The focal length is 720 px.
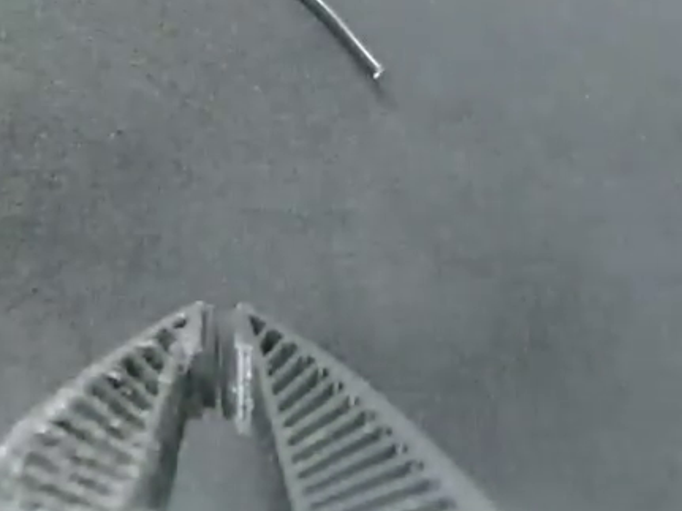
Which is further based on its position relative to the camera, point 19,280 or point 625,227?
point 625,227

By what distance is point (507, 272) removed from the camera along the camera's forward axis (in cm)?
21.6

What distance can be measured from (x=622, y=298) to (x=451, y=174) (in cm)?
6.1

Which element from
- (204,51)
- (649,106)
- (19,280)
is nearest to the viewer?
(19,280)

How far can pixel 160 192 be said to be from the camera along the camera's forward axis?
0.636ft

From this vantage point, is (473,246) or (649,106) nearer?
(473,246)

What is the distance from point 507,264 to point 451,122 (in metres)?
0.048

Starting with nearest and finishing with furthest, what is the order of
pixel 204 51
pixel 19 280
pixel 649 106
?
pixel 19 280 < pixel 204 51 < pixel 649 106

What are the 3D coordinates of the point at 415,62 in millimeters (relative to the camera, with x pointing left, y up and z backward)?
(-24, 63, -234)

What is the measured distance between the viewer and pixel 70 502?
3.12 inches

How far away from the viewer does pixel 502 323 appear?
20.9 cm

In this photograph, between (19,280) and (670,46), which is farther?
(670,46)

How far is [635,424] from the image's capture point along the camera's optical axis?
0.207m

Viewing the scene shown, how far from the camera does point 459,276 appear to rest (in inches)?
8.32

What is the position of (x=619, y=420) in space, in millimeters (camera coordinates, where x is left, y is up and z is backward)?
(-75, -44, -207)

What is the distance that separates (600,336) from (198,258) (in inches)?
4.59

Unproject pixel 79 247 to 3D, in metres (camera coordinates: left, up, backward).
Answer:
(0.068, 0.002, -0.183)

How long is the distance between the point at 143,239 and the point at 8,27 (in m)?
0.079

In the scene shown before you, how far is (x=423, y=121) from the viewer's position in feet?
0.741

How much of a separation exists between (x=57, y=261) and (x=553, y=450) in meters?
0.138

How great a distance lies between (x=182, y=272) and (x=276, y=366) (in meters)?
0.081

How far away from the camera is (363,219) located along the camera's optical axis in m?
0.209

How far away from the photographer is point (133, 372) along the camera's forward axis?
0.103 metres
